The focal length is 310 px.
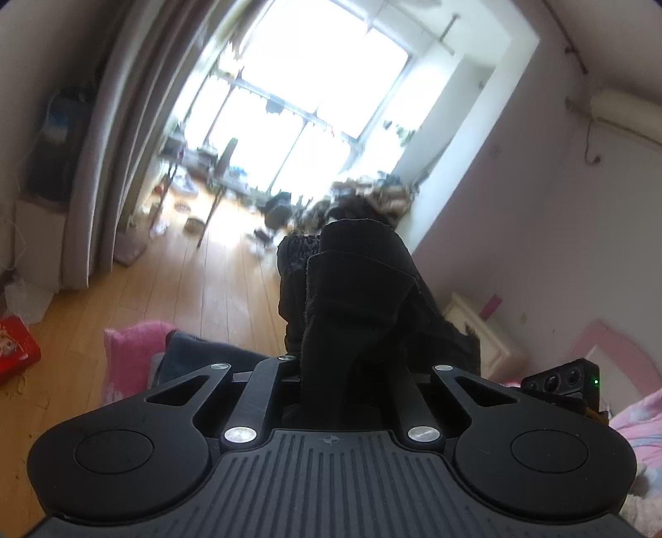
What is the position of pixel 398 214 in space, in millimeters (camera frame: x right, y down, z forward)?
(390, -352, 1812)

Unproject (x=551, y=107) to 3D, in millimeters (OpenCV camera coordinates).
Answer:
(1337, -1017, 1336)

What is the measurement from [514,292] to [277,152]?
2252 millimetres

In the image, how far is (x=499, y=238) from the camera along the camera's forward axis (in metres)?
1.691

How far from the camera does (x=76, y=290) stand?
34.46 inches

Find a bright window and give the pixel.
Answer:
(315, 79)

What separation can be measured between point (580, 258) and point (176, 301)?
213.3cm

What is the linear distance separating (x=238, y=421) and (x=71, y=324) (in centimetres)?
112.6

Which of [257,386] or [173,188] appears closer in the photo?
[257,386]

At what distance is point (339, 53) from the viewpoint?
7.432 ft

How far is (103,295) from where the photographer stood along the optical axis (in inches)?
37.49

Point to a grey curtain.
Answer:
(112, 166)

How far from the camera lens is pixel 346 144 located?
2.749 meters

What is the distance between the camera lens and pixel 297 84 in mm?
2349

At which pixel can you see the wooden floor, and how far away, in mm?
(199, 290), 1366 mm

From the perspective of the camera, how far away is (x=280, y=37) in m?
2.053

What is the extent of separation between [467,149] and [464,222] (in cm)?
40.4

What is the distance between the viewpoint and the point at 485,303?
5.344ft

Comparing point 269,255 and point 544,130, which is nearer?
point 544,130

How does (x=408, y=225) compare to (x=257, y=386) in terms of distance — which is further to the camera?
(x=408, y=225)
